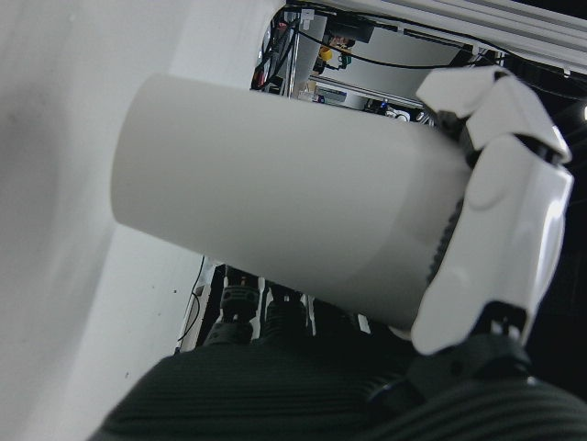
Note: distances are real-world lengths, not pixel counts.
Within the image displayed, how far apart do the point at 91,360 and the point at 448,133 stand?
233 mm

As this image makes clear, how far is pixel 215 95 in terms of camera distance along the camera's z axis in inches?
5.21

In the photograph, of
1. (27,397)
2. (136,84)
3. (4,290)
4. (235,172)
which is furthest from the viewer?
(136,84)

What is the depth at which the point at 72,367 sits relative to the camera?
0.225m

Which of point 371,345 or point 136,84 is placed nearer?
point 371,345

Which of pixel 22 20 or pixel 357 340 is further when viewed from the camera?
pixel 22 20

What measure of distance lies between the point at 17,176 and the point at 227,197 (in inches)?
3.15

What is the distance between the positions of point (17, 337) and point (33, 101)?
93 millimetres

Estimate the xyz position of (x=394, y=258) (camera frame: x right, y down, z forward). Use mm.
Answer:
(26, 9, 110)

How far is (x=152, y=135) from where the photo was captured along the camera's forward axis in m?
0.125

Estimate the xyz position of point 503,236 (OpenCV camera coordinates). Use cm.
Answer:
(3.7, 0.2, 7.5)

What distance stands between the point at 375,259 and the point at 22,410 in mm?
174

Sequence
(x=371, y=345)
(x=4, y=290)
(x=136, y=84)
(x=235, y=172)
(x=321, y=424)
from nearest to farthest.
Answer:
(x=321, y=424), (x=371, y=345), (x=235, y=172), (x=4, y=290), (x=136, y=84)

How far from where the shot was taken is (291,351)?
0.090m

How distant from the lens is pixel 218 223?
125mm

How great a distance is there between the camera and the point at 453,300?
0.251ft

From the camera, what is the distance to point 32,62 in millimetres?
139

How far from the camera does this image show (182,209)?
0.127 meters

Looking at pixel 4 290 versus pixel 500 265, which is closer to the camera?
pixel 500 265

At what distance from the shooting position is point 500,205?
0.077m

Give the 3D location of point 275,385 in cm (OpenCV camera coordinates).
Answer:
(-0.4, 3.0, 7.9)

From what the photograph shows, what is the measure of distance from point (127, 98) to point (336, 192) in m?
0.149

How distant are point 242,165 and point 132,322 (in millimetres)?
230
